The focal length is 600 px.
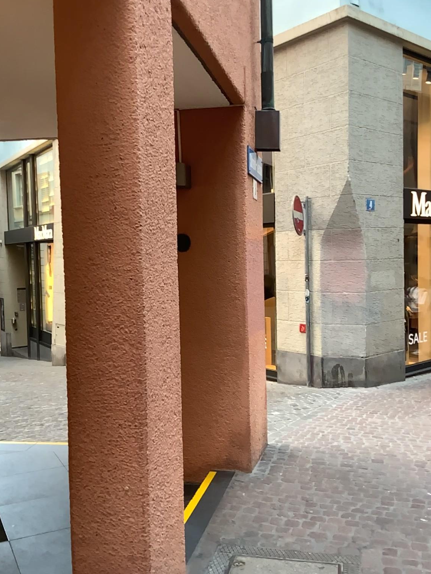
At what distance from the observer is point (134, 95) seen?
2.13 metres

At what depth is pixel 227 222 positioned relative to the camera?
14.6ft

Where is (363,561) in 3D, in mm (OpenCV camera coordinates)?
(753, 1400, 3077)

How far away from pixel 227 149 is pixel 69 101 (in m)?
2.42

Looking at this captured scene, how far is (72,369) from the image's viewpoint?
7.07 ft

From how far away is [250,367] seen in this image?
456 cm

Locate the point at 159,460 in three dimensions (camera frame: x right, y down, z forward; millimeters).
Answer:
(-200, 622, 2177)

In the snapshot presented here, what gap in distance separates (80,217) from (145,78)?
22.6 inches

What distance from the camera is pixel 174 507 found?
88.0 inches

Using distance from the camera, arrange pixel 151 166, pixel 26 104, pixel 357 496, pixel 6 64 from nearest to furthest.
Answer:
pixel 151 166, pixel 6 64, pixel 357 496, pixel 26 104

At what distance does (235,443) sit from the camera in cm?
455

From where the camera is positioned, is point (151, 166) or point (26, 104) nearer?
point (151, 166)

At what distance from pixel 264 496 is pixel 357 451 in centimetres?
129

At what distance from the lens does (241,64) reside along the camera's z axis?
4.34m

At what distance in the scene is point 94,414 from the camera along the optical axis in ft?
6.95

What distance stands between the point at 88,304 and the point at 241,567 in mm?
1719

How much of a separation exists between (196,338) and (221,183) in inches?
46.8

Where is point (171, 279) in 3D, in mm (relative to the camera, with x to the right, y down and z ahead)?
(-172, -30, 2327)

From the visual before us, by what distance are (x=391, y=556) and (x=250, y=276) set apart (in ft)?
6.87

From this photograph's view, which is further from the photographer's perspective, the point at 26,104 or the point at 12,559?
the point at 26,104

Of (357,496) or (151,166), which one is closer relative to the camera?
(151,166)

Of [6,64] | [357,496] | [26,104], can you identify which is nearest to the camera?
[6,64]

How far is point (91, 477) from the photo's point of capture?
213 cm
